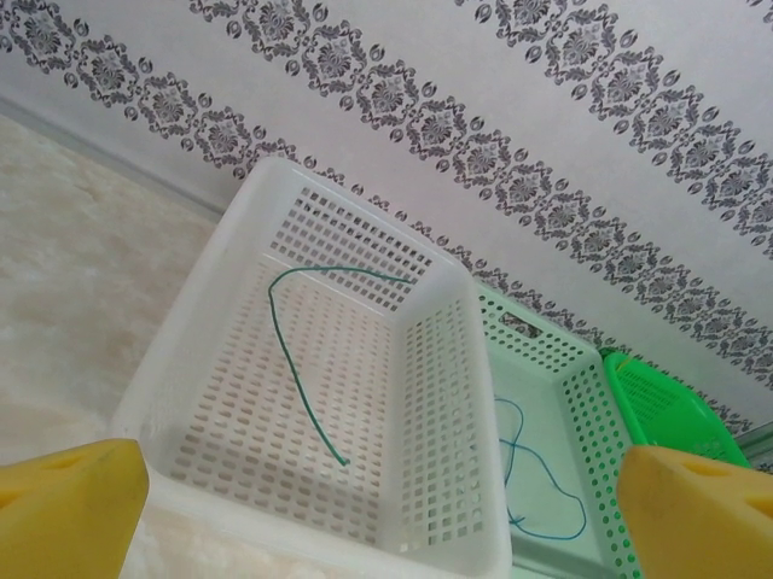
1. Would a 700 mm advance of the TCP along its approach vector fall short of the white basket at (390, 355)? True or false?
false
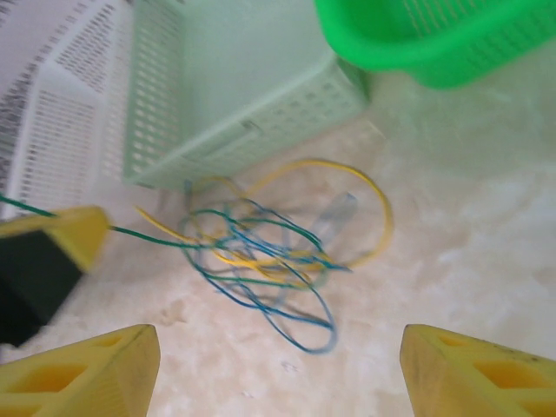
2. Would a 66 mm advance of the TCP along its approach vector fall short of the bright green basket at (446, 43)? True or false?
true
